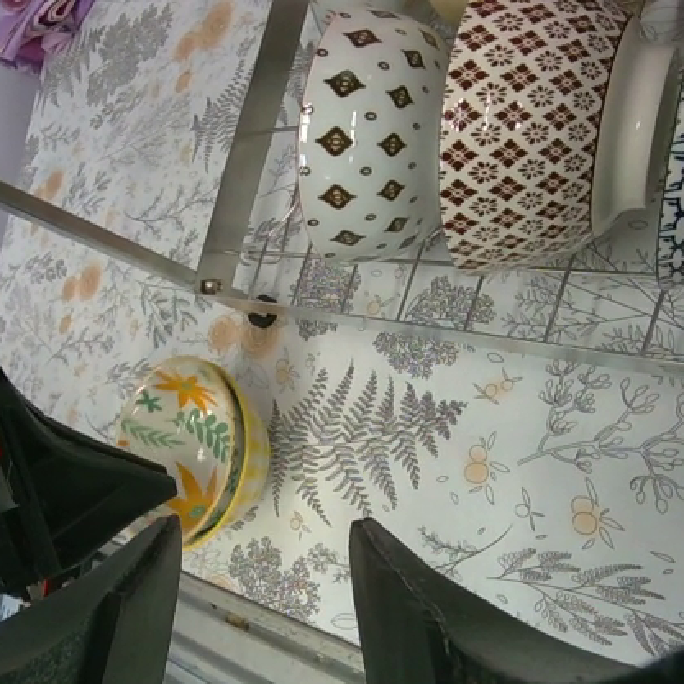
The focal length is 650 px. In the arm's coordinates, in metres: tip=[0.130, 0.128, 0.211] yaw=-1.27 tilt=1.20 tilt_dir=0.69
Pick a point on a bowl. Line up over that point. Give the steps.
Bowl: pixel (368, 132)
Where the gripper would land: (577, 495)
Error right in the picture: about -0.026 m
Error up in the picture: about 0.140 m
Picture right, in the arm's axes = (cos(yaw), sin(yaw)) = (cos(-1.27), sin(-1.27)) = (0.296, -0.955)
Picture up, in the arm's axes = (-sin(yaw), cos(yaw)) = (0.955, 0.296)
Move = error right * picture right + error up * picture up = -0.026 * (0.296, -0.955) + 0.140 * (0.955, 0.296) = (0.126, 0.066) m
Goal = tip + move = (0.130, 0.128) + (0.126, 0.066) = (0.256, 0.194) m
Length of the move = sqrt(0.126^2 + 0.066^2) = 0.142 m
Lined up to begin with (within 0.02 m)? 0.142 >= 0.02, so no
